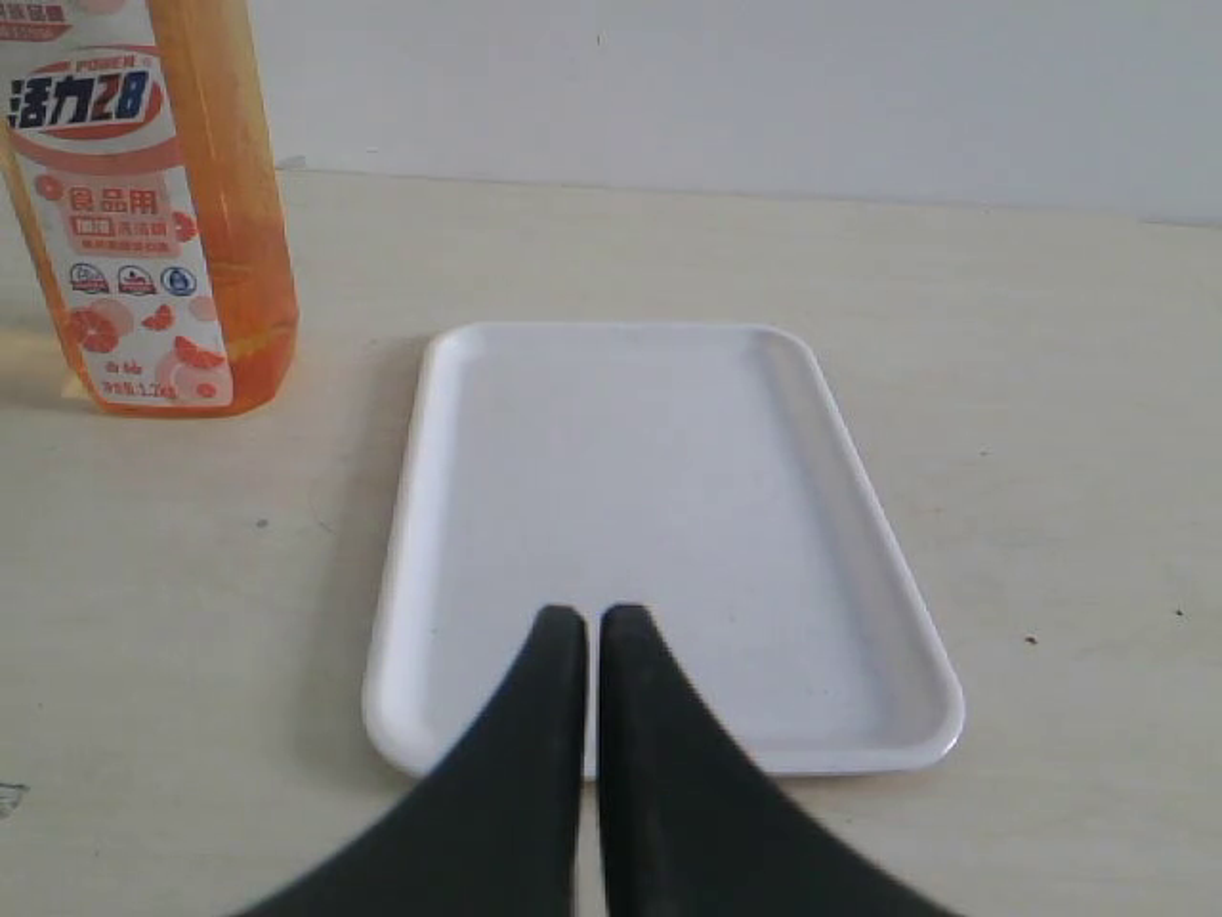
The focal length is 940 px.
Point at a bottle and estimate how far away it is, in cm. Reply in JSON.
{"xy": [134, 138], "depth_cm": 35.4}
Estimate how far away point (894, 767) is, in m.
0.301
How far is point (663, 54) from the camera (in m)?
0.609
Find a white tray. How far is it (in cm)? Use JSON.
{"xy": [673, 469], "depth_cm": 41.6}
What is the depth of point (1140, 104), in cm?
62.1
